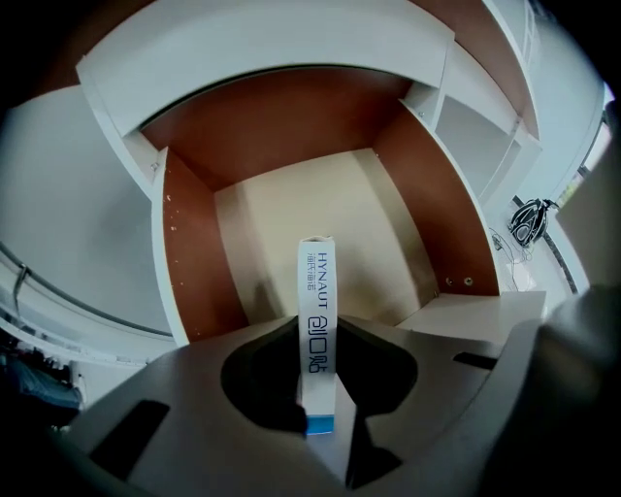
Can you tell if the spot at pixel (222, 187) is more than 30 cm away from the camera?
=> nope
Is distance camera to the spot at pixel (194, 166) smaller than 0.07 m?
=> nope
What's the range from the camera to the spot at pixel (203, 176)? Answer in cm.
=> 15
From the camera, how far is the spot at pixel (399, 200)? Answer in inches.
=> 8
